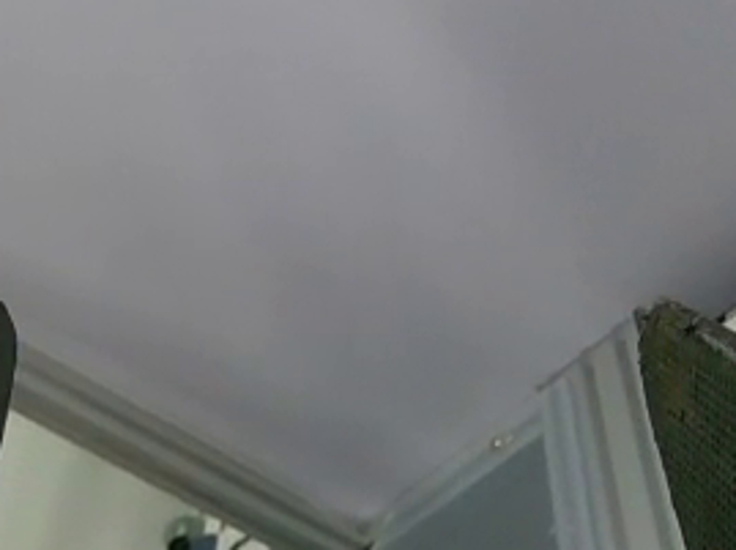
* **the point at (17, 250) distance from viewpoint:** 71.2 cm
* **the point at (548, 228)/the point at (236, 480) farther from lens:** the point at (236, 480)
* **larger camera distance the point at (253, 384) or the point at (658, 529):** the point at (253, 384)
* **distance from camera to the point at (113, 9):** 59.6 cm
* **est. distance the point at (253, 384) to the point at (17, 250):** 18.9 cm
